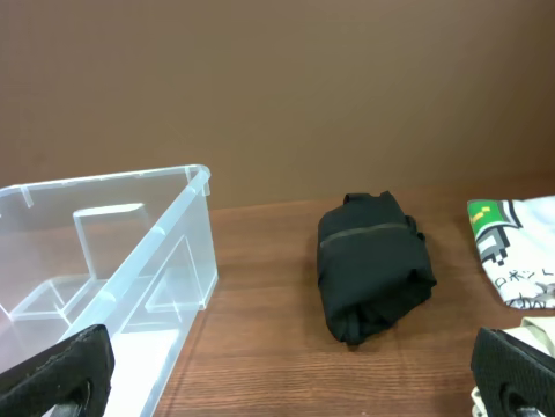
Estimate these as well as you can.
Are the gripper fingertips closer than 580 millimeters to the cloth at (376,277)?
Yes
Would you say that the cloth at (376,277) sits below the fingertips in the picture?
No
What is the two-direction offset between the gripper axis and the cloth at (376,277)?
Right: 62 millimeters, down: 116 millimeters
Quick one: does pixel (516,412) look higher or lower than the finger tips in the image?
Lower
